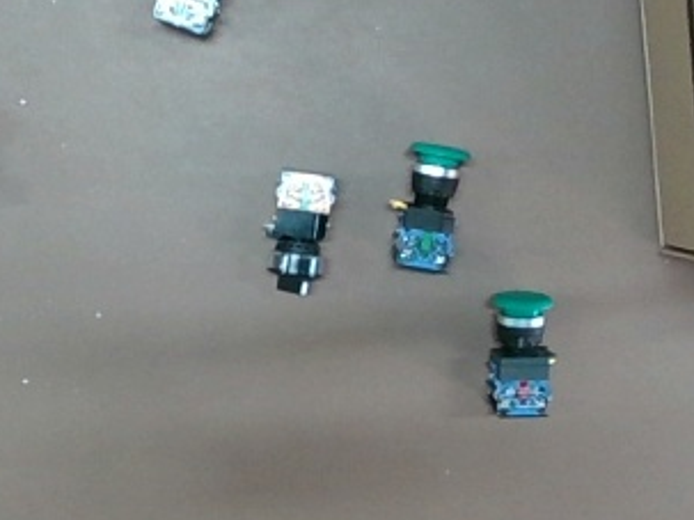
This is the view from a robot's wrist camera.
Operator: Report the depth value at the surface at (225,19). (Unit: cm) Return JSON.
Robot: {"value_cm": 55.9}
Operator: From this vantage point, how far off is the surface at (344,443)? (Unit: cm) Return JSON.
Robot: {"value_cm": 59.5}
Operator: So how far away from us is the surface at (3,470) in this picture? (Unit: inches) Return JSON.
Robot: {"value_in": 22.9}
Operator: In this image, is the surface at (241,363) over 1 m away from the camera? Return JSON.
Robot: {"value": false}
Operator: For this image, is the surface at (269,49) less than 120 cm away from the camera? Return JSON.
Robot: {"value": true}
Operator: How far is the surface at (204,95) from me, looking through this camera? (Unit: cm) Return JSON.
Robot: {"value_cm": 56.3}
